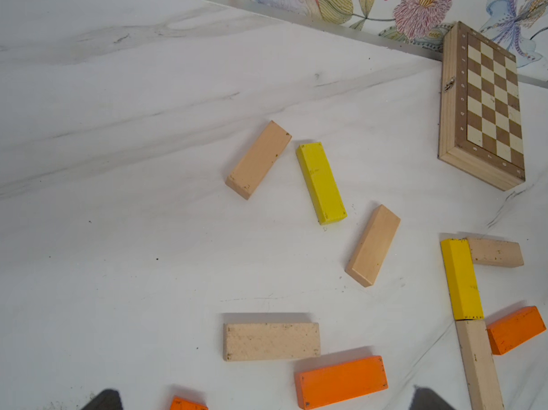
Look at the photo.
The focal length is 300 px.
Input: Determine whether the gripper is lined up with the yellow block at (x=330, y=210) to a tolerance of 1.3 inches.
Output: no
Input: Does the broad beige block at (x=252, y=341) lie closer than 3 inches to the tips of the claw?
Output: no
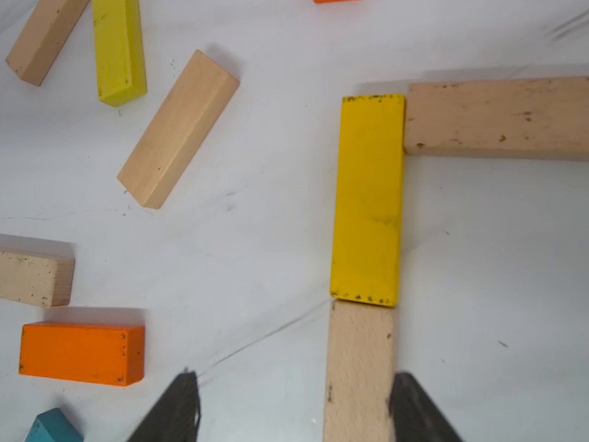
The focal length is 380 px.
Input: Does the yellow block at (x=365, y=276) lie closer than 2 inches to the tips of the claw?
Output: no
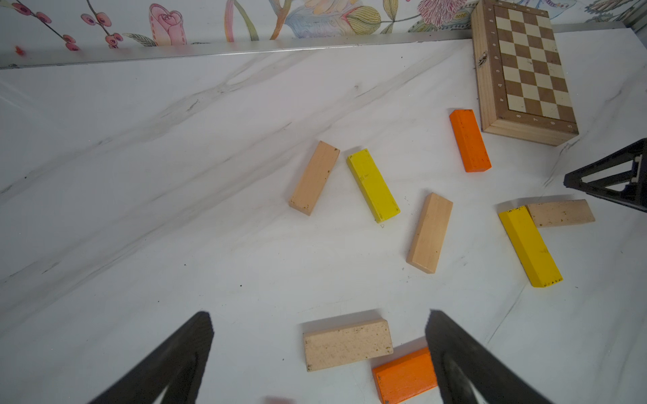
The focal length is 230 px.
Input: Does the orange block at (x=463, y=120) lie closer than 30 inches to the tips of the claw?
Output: yes
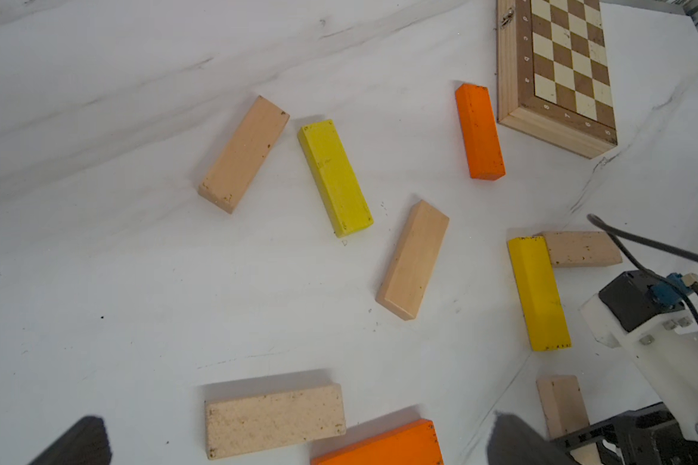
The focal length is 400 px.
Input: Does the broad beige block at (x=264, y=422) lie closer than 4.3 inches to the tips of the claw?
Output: no
